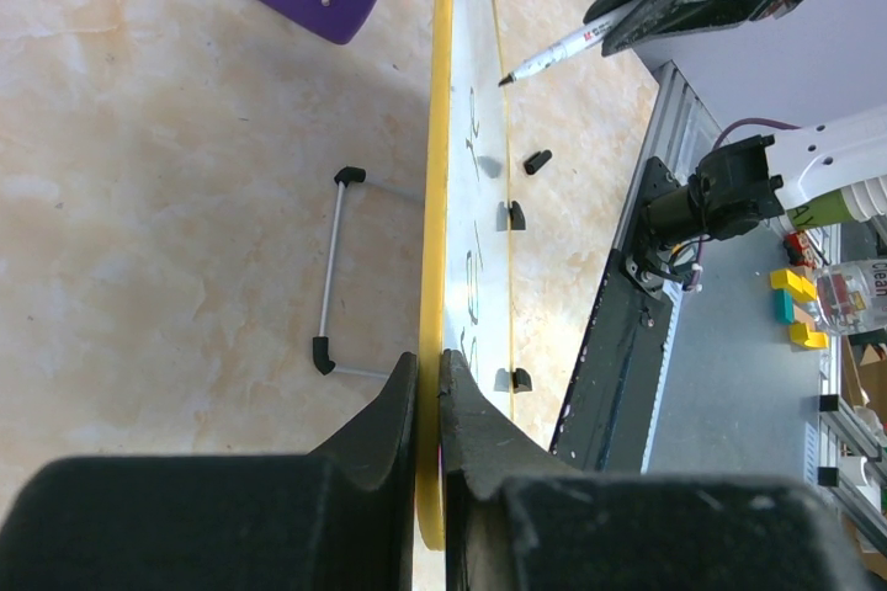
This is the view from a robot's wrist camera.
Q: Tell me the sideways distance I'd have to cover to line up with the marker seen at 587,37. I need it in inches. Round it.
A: Probably 3 in right.
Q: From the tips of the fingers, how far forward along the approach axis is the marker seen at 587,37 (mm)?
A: Roughly 177 mm ahead of the tips.
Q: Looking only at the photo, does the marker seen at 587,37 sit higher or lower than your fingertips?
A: The marker seen at 587,37 is higher in the photo.
